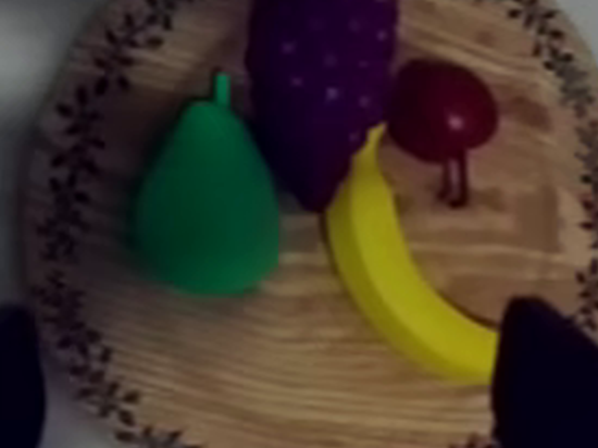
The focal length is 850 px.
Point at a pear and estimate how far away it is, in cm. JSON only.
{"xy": [205, 201], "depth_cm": 33.4}
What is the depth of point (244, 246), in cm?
33.5
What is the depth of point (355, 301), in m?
0.393
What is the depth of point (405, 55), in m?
0.403
